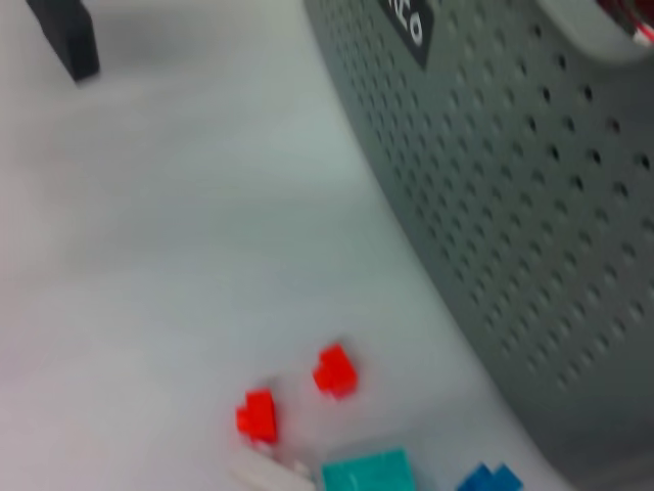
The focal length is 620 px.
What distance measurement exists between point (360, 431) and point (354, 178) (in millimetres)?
122

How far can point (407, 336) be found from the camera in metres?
0.265

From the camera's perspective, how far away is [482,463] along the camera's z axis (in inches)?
9.42

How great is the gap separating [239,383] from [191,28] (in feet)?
0.686

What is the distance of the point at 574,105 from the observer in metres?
0.144

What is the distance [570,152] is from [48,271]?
0.729 feet

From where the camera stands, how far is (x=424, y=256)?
262 mm

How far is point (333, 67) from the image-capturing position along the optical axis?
0.307m

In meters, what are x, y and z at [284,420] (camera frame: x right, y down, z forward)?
(-0.019, 0.068, 0.245)

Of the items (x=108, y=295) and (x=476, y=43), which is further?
(x=108, y=295)

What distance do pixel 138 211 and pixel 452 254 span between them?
0.149 meters

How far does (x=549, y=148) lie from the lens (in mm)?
159

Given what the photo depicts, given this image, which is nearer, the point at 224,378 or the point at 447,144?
the point at 447,144

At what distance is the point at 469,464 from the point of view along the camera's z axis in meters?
0.240

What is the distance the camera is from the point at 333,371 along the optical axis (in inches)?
9.54

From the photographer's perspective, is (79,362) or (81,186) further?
(81,186)

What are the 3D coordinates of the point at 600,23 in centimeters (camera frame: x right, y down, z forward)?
(5.4, -4.5, 12.6)

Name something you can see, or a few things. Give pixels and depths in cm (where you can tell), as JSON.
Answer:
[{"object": "red blocks", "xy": [335, 369], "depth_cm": 24.3}, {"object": "teal block", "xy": [367, 477]}, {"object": "bin wall", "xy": [511, 152], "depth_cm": 17.5}]
